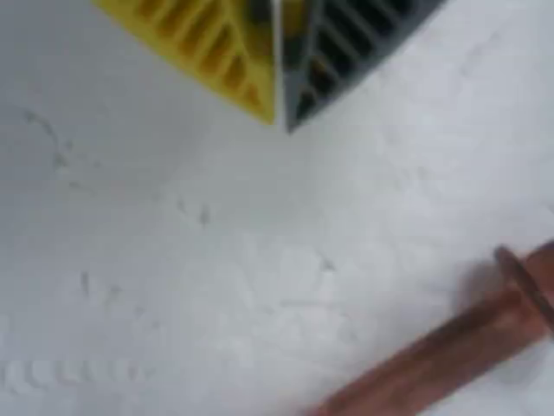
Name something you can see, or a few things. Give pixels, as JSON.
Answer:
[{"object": "loose bolt", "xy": [450, 346]}]

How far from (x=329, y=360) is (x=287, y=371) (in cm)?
1.6

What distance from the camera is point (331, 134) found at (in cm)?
15.7

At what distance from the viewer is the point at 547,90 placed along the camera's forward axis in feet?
0.502

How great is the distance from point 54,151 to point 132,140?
0.034 metres

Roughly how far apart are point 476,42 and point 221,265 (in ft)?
0.441

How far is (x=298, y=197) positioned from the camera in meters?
0.155

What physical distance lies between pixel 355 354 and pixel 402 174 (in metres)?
0.070

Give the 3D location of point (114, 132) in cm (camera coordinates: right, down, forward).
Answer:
(-6.4, -3.0, 16.5)

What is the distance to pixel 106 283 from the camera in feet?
0.513

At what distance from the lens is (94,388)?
151mm

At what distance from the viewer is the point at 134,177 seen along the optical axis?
162mm

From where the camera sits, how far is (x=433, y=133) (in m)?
0.154

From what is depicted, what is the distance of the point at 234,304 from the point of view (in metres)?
0.151

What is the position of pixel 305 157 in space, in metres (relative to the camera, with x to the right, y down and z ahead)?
(0.015, -0.018, 0.157)
